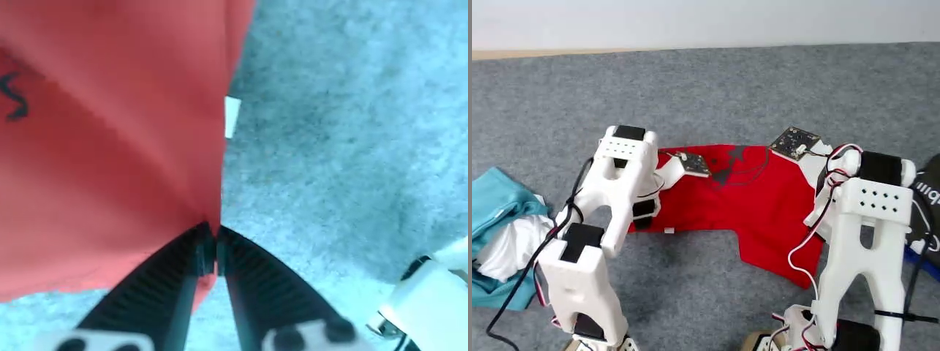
Please tell me the depth of the grey table cover near (351,131) as seen from the camera. Round it. Answer in a sentence. -> In this image, the depth of the grey table cover near (351,131) is roughly 15 cm.
Please tell me the depth of the small white tag near (230,116) as seen from the camera. Round it. Answer in a sentence. -> In this image, the depth of the small white tag near (230,116) is roughly 12 cm.
Please tell me the depth of the red shirt near (110,147) as seen from the camera. Round it. Answer in a sentence. -> In this image, the depth of the red shirt near (110,147) is roughly 11 cm.
